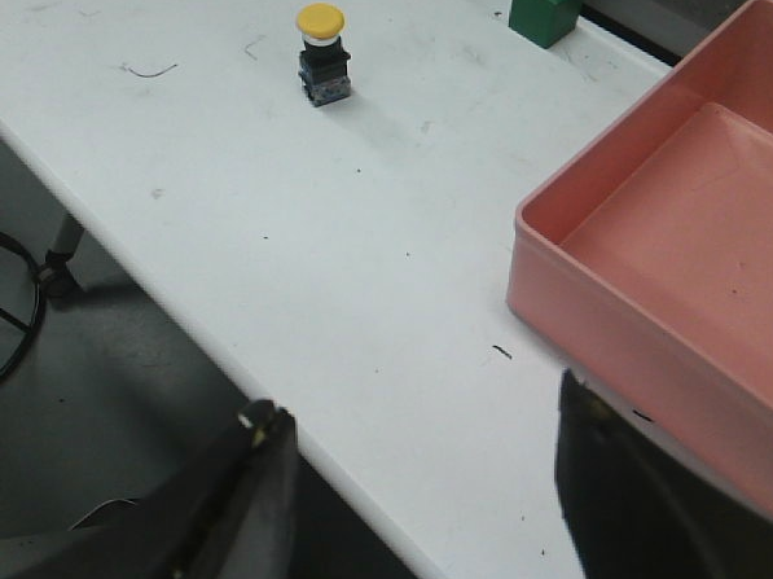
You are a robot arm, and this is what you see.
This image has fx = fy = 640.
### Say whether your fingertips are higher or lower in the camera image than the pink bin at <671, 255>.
lower

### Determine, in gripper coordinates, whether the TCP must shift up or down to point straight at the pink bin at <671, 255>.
down

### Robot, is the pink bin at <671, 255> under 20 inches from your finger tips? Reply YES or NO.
YES

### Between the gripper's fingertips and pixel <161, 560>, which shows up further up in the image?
the gripper's fingertips

